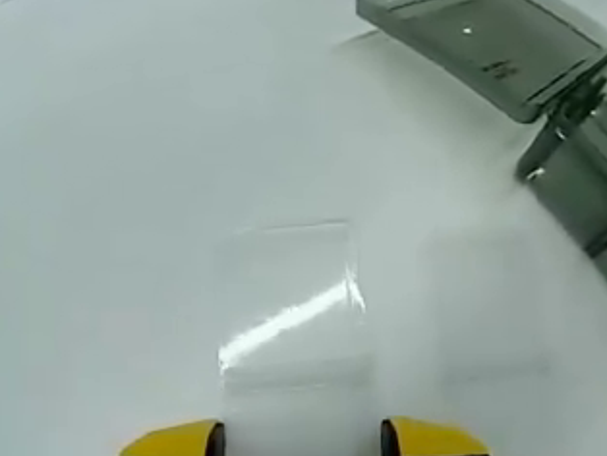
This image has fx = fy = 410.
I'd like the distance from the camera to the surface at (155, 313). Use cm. 13.6 centimetres.
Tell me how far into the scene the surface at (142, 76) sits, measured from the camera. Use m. 0.194 metres.
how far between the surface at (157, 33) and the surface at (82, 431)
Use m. 0.212 metres.
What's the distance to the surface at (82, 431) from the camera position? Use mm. 113 millimetres.
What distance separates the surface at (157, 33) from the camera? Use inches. 8.4 inches.
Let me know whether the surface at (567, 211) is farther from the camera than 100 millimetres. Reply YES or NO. YES.
